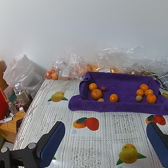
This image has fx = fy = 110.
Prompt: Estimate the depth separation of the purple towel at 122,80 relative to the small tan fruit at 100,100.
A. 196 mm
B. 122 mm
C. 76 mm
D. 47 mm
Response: B. 122 mm

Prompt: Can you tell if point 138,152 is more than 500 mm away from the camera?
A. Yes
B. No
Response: B. No

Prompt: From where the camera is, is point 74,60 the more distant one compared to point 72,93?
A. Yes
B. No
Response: A. Yes

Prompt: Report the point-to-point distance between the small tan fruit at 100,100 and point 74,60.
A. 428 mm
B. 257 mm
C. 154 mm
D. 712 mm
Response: B. 257 mm

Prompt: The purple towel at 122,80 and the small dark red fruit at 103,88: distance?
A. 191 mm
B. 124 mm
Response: B. 124 mm

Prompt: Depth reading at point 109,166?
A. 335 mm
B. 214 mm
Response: B. 214 mm

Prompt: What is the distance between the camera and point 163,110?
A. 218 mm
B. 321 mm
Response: B. 321 mm

